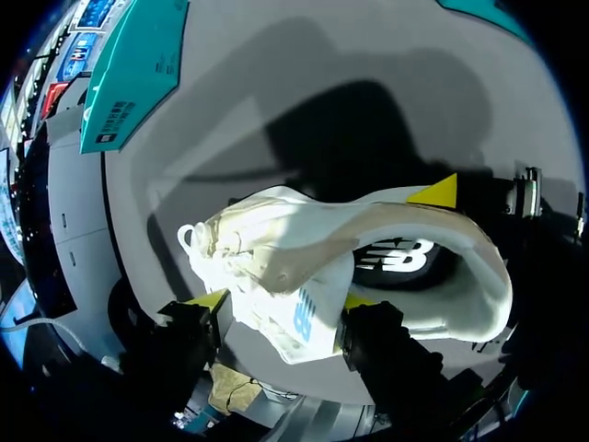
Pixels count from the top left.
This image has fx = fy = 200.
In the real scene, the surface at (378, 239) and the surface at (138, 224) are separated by 0.52 meters, point to point.
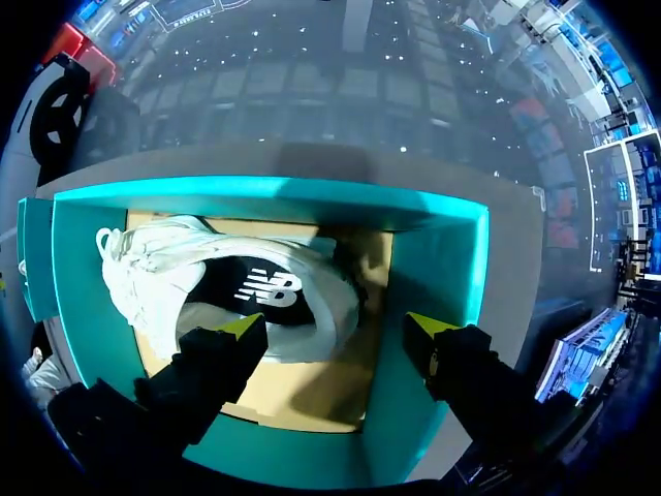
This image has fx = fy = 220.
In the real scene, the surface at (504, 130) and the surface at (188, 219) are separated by 0.44 meters, point to point.
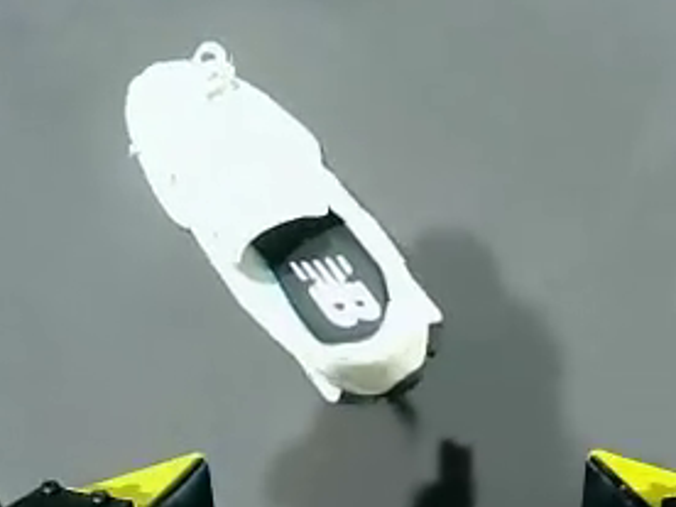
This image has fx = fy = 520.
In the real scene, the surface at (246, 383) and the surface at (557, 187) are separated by 0.26 meters, point to point.
